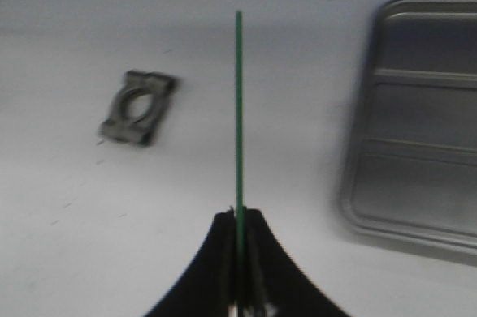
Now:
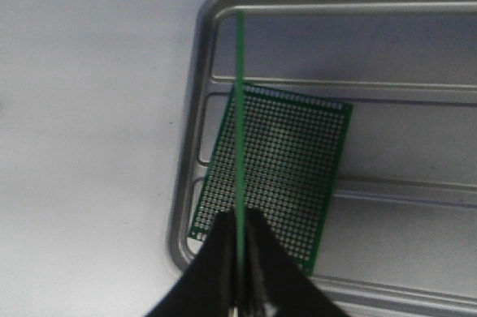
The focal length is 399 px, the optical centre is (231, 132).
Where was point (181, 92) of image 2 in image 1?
[349, 82]
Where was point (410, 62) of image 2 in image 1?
out of view
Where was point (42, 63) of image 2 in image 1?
[226, 55]
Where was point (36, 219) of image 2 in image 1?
[217, 176]
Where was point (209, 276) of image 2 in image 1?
on the gripper
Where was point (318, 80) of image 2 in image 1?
out of view
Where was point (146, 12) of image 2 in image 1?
[318, 18]
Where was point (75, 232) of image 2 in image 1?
[251, 189]
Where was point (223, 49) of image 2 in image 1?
[391, 48]
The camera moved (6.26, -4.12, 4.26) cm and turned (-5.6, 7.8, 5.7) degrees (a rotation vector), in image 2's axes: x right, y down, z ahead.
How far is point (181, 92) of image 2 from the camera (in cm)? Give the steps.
Same point in image 1: (349, 82)
Lens distortion: small
Corrected for the turn = (349, 82) rotated by (5.6, -7.8, -5.7) degrees = (286, 35)
Shift in x = 286 - 181 = 105 px
Pixels from centre = 286 - 231 = 55 px
Depth = (focal length × move right - pixels from centre × move ahead) / shift = (399 × 6.26 - 55 × 4.26) / 105 = (2497.74 - 234.3) / 105 = 2263.44 / 105 = 21.6 cm
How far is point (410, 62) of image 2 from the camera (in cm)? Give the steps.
Same point in image 1: out of view, so can't triangulate
Depth ≈ 19.1 cm
